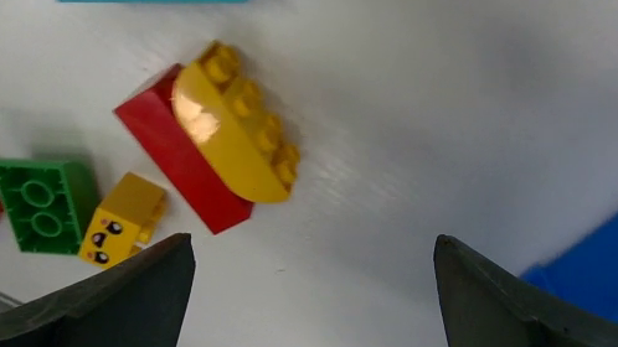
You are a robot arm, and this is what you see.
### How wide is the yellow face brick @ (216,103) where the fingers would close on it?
3.1 centimeters or so.

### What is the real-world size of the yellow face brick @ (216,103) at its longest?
It's 6.1 centimeters long.

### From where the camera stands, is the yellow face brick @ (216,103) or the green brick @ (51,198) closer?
Should be the yellow face brick.

